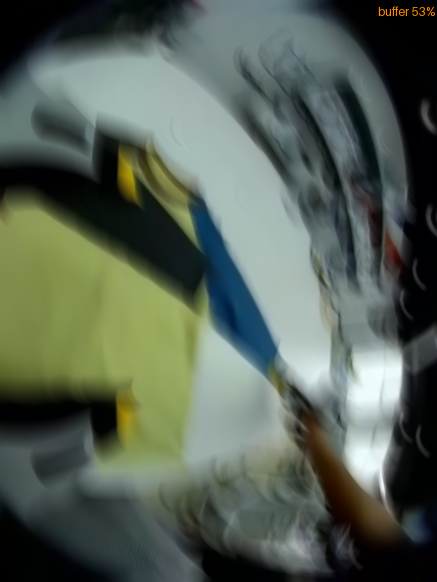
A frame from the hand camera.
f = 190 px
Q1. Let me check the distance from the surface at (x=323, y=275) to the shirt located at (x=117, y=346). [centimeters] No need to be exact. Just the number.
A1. 121

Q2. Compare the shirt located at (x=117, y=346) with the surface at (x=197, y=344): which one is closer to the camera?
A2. shirt located at (x=117, y=346)

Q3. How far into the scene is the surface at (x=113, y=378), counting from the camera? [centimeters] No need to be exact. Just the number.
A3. 17

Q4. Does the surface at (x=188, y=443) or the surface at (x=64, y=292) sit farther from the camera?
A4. surface at (x=188, y=443)

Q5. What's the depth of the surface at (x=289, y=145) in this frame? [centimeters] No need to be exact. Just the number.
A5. 160

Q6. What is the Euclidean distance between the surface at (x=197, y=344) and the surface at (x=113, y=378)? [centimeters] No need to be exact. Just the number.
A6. 13

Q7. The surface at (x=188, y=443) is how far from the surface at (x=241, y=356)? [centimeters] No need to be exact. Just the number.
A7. 19

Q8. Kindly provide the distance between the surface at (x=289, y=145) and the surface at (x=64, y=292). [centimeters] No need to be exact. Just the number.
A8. 243

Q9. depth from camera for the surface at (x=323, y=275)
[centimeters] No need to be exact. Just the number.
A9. 109

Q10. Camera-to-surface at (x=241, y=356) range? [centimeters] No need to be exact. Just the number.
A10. 36

